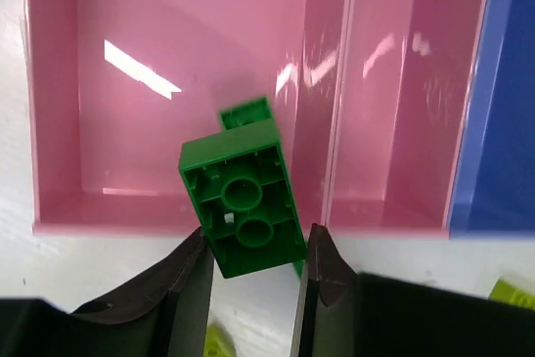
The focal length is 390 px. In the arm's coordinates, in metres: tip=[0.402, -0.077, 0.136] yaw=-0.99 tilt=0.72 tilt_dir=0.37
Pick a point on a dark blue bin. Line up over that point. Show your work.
Dark blue bin: pixel (509, 187)
Going straight down, the gripper lands at: (237, 238)
Offset right in the picture ≈ 0.202 m
Offset up in the picture ≈ 0.002 m
Picture right, in the arm's axes = (cos(yaw), sin(yaw)) = (cos(-0.99), sin(-0.99)) = (0.549, -0.836)
Picture up, in the arm's axes = (-sin(yaw), cos(yaw)) = (0.836, 0.549)
Move = offset right × picture right + offset up × picture up = 0.202 × (0.549, -0.836) + 0.002 × (0.836, 0.549) = (0.113, -0.168) m
New position = tip + move = (0.402, -0.077) + (0.113, -0.168) = (0.515, -0.245) m
Length of the move = √(0.113² + (-0.168)²) = 0.202 m
Lined up to begin with (within 0.02 m)? 0.202 ≥ 0.02, so no
